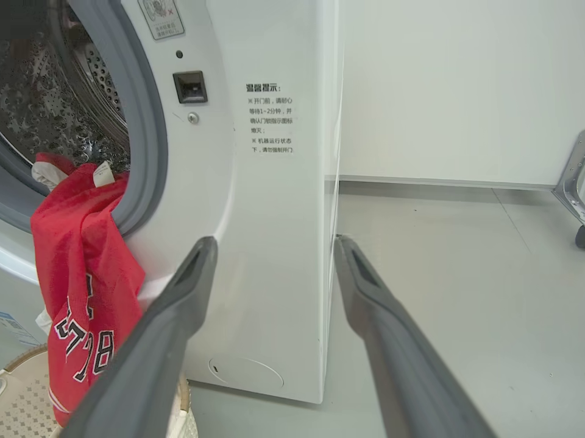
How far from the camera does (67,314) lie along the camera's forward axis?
0.312 metres

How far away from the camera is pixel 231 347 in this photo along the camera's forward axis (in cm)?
37.6

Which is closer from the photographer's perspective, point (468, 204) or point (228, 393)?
point (228, 393)

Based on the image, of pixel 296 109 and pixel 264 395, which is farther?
pixel 264 395

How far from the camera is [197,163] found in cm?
24.7

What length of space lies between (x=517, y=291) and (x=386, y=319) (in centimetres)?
72.9

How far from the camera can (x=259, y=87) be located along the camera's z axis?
19.1 cm

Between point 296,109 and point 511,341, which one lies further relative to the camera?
point 511,341

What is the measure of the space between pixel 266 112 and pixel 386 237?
2.194 feet

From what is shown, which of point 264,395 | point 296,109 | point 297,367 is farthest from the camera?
point 264,395

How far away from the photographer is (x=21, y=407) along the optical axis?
0.360 meters

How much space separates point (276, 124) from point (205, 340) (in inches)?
11.77

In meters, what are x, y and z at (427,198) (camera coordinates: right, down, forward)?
(0.403, -0.065, 0.953)

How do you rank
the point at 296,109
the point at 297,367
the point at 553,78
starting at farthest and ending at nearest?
the point at 553,78 > the point at 297,367 > the point at 296,109

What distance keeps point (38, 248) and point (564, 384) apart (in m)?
0.782

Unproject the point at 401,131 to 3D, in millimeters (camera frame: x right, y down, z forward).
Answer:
(273, -225, 807)

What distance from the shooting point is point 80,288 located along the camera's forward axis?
1.017 feet

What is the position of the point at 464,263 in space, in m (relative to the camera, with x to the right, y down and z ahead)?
(0.394, 0.103, 0.721)

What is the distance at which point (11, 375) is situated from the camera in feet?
1.157

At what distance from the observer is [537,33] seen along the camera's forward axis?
2.115 ft

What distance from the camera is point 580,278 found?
671 millimetres

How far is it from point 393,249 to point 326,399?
41.7cm

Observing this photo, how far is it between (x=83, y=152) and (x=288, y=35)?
0.567 meters
